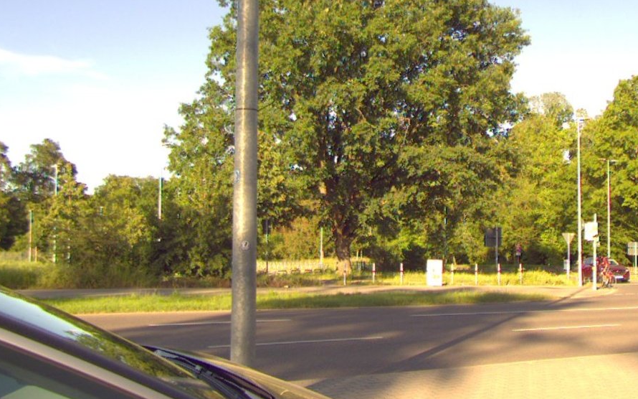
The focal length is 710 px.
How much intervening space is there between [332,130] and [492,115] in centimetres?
1002

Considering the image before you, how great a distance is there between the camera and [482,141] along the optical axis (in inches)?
1510

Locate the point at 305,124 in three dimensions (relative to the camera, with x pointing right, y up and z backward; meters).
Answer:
(-0.70, 3.65, -36.13)

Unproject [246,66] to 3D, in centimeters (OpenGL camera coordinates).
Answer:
(-55, 97, -547)

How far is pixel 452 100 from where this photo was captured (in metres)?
37.9

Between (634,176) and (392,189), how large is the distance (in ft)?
151

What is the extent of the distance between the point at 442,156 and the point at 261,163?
12.2 m

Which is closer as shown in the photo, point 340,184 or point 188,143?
point 188,143

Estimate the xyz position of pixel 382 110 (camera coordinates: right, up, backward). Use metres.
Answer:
(3.75, 5.02, -41.77)

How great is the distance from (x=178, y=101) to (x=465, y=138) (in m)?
18.9

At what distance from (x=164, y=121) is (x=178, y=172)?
18.3 feet

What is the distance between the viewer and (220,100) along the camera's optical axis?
44.4m

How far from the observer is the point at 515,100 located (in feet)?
138

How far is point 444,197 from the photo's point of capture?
4899cm

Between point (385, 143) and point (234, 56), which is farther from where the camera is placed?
point (385, 143)

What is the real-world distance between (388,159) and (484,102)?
12183mm

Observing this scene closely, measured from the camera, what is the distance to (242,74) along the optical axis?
17.9ft

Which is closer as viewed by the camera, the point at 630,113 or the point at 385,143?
the point at 385,143

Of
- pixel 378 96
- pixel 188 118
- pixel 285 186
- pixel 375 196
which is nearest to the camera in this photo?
pixel 285 186

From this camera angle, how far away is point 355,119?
36.8 metres

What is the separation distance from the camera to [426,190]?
4777cm

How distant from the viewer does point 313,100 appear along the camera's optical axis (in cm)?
3684

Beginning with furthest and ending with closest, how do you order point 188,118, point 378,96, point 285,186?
point 188,118, point 378,96, point 285,186
